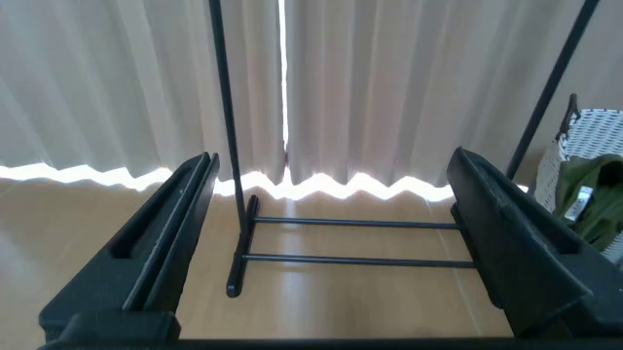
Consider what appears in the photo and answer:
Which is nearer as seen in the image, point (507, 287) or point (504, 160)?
point (507, 287)

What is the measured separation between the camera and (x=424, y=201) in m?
1.161

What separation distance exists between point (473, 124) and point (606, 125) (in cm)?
32.8

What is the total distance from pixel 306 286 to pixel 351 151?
0.488 metres

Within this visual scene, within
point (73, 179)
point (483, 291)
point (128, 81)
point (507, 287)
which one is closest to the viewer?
point (507, 287)

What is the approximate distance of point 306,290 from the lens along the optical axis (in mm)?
870

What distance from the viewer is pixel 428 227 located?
104.8cm

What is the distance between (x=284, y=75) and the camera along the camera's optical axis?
3.202ft

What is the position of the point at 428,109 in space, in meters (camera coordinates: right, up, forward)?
(0.397, 0.207, 1.024)

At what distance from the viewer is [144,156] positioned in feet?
3.925

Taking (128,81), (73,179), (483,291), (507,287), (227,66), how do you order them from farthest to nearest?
(73,179) > (128,81) > (483,291) > (227,66) > (507,287)

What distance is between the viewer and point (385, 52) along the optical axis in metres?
0.919

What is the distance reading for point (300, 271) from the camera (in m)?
0.917

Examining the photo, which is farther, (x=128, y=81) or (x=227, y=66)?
(x=128, y=81)

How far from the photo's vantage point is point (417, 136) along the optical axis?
42.74 inches

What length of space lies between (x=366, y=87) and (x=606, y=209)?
0.658 m

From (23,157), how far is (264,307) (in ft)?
3.891

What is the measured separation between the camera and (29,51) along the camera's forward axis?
977 mm

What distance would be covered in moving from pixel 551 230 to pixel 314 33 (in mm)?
882

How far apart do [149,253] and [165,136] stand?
1.106 meters

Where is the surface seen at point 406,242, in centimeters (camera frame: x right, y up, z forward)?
(31.9, -22.5, 100.7)

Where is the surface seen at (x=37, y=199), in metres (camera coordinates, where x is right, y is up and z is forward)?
(-1.001, -0.102, 1.157)

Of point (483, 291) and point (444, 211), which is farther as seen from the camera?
point (444, 211)
